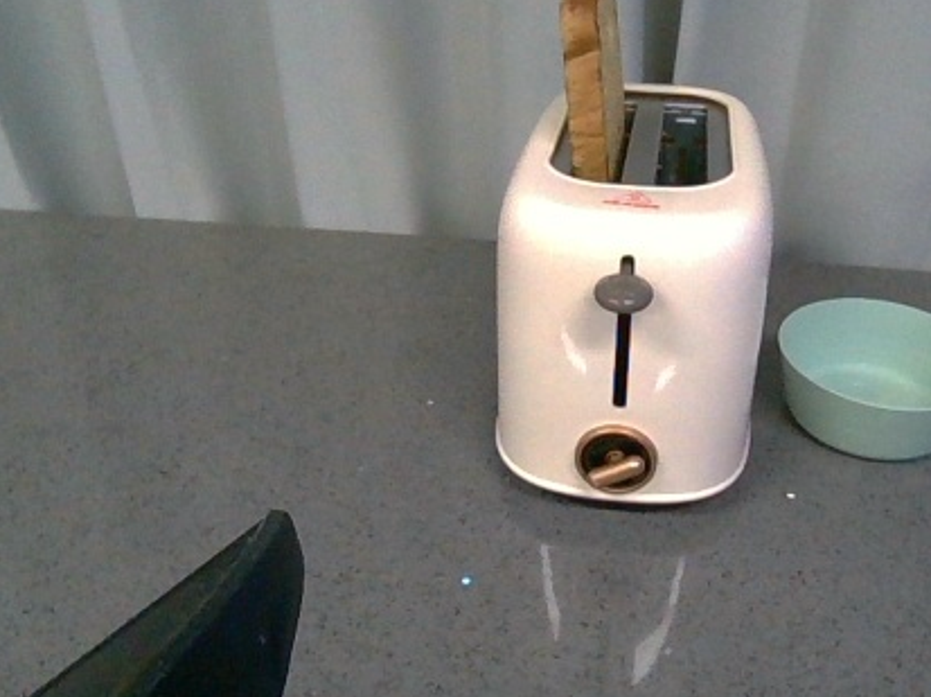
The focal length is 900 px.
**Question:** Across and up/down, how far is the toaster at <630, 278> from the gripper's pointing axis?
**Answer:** Right: 1.5 centimeters; down: 8.4 centimeters.

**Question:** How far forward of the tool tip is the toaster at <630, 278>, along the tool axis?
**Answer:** 25.5 centimeters.

